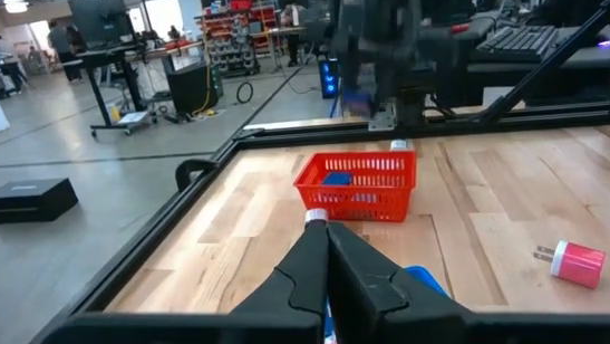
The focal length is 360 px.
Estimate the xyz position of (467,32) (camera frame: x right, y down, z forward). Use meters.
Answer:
(0.414, -0.353, 0.928)

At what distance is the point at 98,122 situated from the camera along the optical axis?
4.496m

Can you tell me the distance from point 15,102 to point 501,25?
6399 millimetres

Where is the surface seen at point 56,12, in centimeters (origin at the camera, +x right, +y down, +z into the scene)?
(-348.0, -222.2, 488.7)

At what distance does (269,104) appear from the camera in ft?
13.436

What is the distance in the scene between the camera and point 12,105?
5149mm

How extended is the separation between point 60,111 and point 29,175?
225.4 centimetres

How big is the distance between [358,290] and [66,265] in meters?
2.316

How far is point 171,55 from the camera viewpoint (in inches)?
172.53

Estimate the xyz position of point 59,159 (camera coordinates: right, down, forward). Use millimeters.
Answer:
(-2456, -127, 3502)

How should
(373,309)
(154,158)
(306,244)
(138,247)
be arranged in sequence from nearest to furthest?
1. (373,309)
2. (306,244)
3. (138,247)
4. (154,158)

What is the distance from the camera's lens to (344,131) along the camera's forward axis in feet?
2.541

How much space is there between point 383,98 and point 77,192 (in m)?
2.979

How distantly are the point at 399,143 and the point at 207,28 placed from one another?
4983 millimetres

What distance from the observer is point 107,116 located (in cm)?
401.6

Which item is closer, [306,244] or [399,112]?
[306,244]

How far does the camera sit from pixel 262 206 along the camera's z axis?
0.546 metres

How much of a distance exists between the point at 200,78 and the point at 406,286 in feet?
14.372

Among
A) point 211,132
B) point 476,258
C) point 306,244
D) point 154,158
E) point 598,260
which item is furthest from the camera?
point 211,132

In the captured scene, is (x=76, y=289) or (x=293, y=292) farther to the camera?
(x=76, y=289)

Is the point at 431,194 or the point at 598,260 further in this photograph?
the point at 431,194

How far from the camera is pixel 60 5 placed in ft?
15.976

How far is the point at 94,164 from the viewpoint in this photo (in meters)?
3.261
